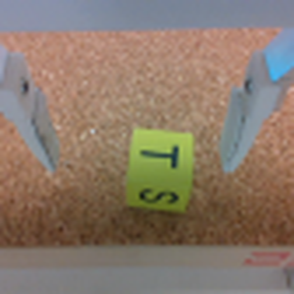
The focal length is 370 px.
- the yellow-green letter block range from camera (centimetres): 19
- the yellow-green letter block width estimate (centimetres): 3
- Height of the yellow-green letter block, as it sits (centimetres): 3
